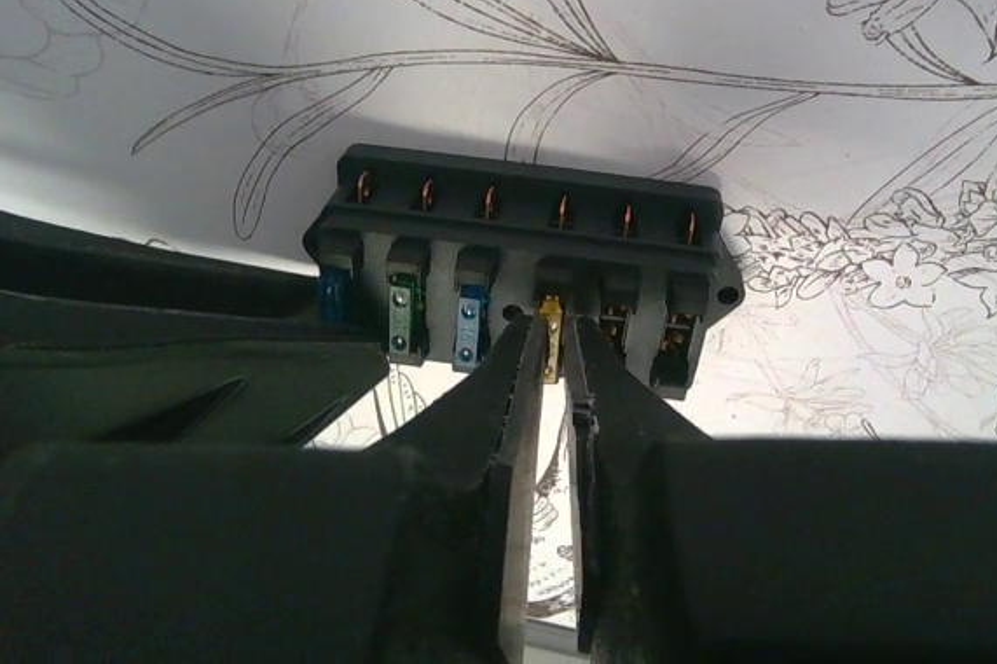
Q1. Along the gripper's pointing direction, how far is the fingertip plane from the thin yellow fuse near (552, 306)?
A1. Approx. 0.7 cm.

